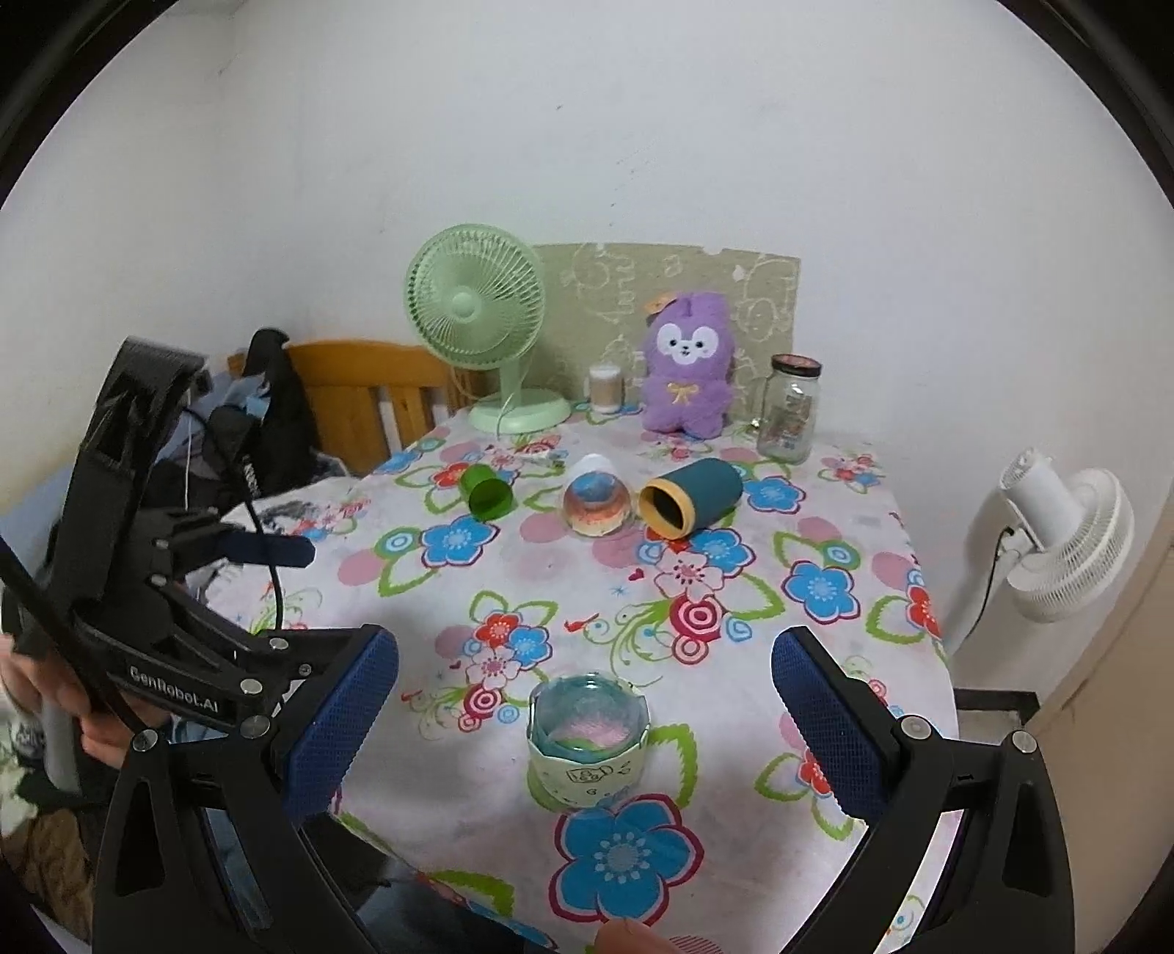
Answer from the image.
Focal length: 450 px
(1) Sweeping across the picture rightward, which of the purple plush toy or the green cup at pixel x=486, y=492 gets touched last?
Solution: The purple plush toy.
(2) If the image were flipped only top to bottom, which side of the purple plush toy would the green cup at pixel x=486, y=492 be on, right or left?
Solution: Left.
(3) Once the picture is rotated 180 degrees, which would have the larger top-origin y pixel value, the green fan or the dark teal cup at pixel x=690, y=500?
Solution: The green fan.
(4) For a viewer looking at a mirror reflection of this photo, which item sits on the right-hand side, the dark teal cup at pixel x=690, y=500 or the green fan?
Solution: The green fan.
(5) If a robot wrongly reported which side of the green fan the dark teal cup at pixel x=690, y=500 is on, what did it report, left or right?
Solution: Left.
